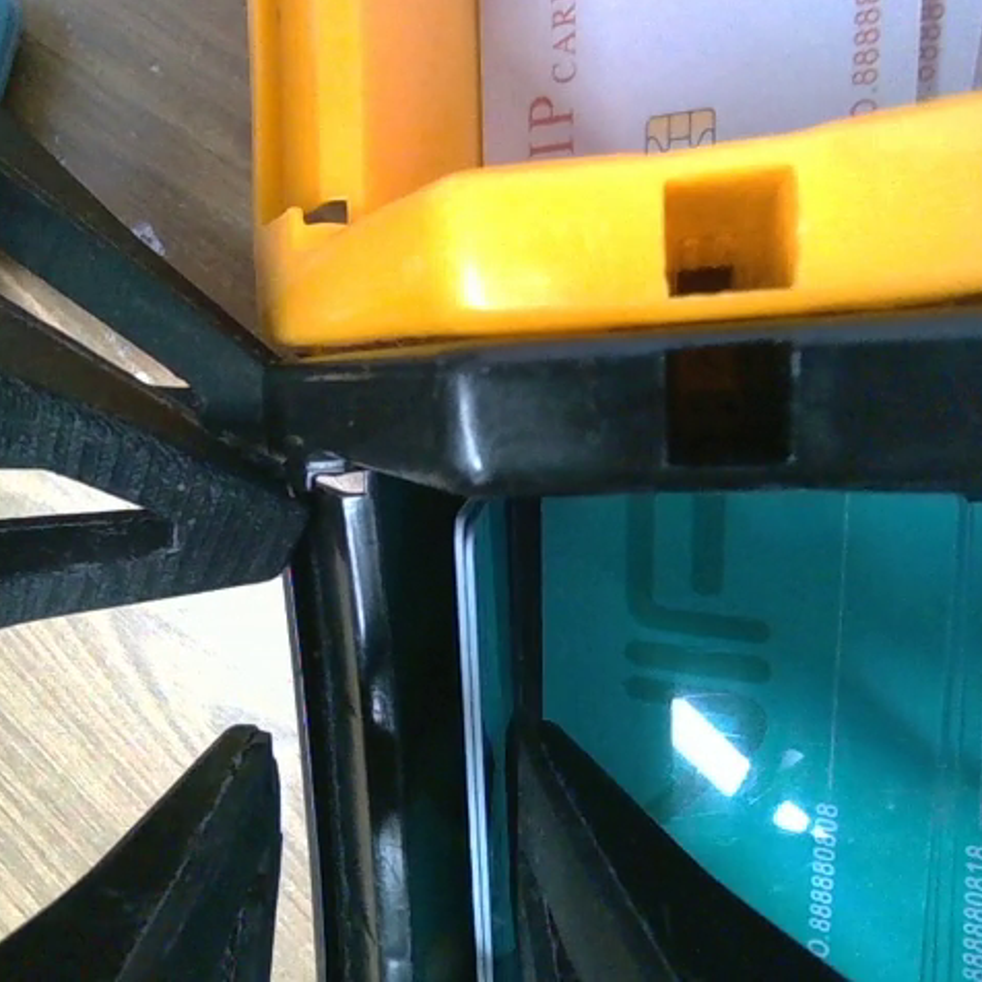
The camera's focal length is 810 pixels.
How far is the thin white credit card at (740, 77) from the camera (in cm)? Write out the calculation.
Physical size: about 5.4 cm
Endpoints: (483, 77), (917, 77)
Size in the image = 917 - 483 = 434 px
Depth = focal length * physical size / size in the image = 810 * 5.4 / 434 = 10.1 cm
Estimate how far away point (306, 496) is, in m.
0.097
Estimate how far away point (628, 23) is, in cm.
10.6
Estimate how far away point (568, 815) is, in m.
0.073
